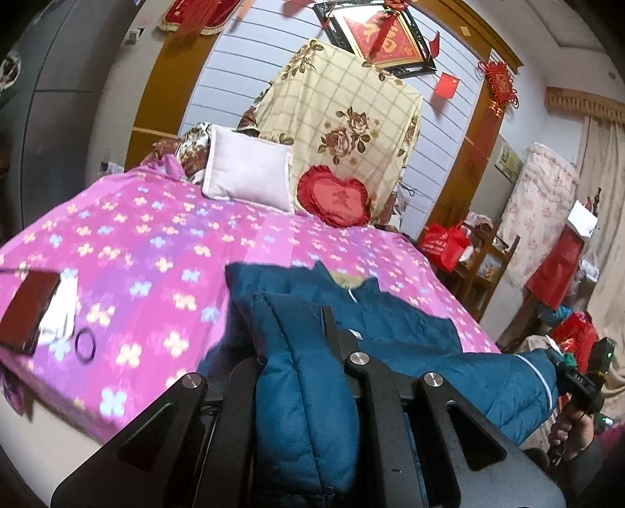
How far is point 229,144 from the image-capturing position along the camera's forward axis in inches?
37.37

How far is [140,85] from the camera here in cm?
91.8

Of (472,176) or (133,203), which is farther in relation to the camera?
(472,176)

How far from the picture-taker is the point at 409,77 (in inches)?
46.16

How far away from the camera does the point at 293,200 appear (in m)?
1.264

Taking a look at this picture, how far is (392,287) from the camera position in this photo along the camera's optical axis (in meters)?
0.780

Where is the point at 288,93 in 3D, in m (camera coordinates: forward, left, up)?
(1.031, 0.105, 0.832)

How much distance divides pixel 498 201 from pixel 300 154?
186.4 cm

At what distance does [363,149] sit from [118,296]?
1360 millimetres

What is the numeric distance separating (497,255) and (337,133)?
4.461 ft

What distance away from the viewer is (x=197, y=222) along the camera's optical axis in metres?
0.628

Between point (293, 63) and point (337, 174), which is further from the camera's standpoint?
point (337, 174)

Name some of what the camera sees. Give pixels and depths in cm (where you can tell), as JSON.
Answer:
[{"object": "dark phone", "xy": [27, 309]}, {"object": "large teal quilted jacket", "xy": [399, 332]}, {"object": "pink flowered bed", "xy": [156, 242], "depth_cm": 46.5}, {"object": "white pillow", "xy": [250, 176], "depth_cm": 95.8}]

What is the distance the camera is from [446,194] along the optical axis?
1.574 m

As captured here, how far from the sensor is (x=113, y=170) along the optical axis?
1.117 meters

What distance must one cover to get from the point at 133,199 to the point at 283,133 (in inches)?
32.71

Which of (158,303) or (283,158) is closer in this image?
(158,303)

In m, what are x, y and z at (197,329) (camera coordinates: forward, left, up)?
(0.326, 0.169, -0.110)
